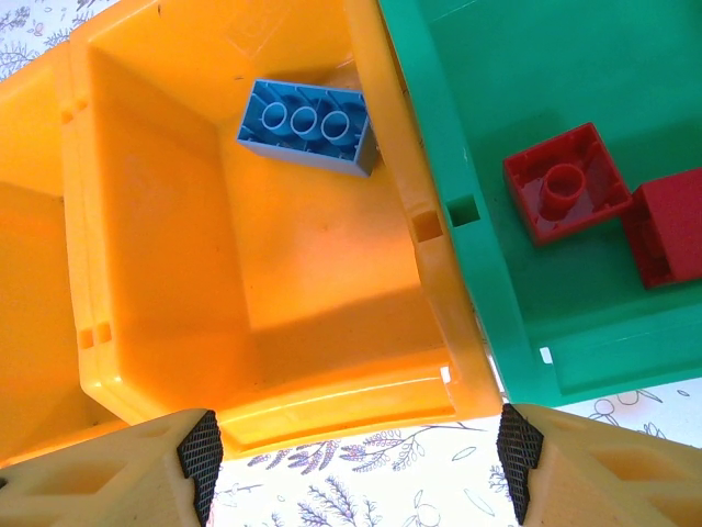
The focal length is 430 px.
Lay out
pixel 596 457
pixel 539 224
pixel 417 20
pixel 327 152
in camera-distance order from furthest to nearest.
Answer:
pixel 327 152 > pixel 539 224 > pixel 417 20 > pixel 596 457

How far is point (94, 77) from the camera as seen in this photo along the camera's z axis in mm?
165

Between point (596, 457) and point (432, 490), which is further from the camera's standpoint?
point (432, 490)

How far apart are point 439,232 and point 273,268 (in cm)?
11.9

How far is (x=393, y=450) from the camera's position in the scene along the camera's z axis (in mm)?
182

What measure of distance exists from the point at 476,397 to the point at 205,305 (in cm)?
11.7

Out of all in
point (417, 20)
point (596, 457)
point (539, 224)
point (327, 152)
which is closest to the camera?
point (596, 457)

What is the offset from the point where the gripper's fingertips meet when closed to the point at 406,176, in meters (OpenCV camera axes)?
(0.013, -0.058, 0.020)

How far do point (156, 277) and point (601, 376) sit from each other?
15.7 centimetres

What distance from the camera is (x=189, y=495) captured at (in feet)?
0.26

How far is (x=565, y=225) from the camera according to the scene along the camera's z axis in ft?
0.48

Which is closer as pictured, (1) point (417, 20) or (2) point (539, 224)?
(1) point (417, 20)

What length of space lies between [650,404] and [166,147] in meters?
0.22

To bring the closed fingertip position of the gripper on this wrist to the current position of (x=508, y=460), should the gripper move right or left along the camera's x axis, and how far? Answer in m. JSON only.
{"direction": "right", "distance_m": 0.031}

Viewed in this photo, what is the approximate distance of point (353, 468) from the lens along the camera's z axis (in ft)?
0.61

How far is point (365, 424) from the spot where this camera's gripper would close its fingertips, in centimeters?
6.4

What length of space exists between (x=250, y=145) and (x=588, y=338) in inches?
6.21

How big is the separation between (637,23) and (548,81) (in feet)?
0.12

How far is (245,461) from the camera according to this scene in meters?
0.21

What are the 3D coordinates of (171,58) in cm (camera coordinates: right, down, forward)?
(-7.8, -8.7, 18.0)

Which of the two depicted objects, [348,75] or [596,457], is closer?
[596,457]

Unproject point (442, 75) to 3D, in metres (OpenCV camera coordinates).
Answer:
(0.023, -0.049, 0.111)

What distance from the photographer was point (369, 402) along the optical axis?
0.483 feet

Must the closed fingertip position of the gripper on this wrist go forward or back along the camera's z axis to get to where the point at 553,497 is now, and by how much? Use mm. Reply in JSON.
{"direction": "back", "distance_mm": 23}

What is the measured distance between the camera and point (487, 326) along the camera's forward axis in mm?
109

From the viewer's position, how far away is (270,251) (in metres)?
0.21

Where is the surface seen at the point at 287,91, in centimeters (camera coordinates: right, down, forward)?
(-3.0, -7.8, 19.4)
